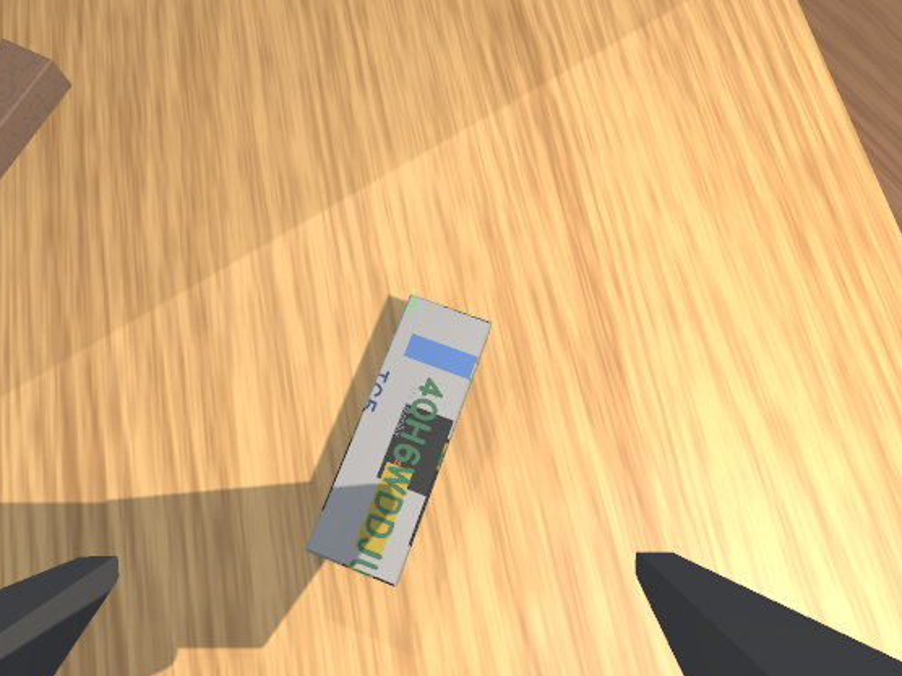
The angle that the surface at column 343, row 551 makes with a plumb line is 89 deg.
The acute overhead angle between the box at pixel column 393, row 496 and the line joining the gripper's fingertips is 69 deg.
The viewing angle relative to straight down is 17 deg.
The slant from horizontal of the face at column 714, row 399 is 0 deg.
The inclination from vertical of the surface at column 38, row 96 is 1 deg.
